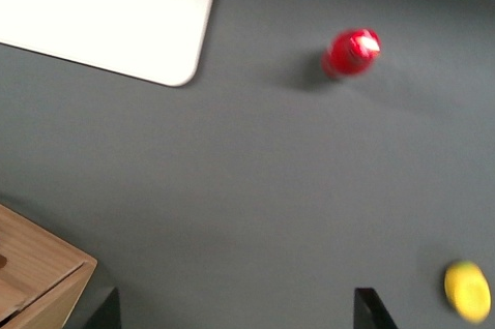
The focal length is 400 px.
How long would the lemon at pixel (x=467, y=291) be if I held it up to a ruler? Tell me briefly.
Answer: 0.091 m.
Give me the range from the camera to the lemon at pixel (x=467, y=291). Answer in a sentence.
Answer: The lemon at pixel (x=467, y=291) sits about 0.568 m away.
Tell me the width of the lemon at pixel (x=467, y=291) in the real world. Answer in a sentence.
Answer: It's about 0.062 m across.
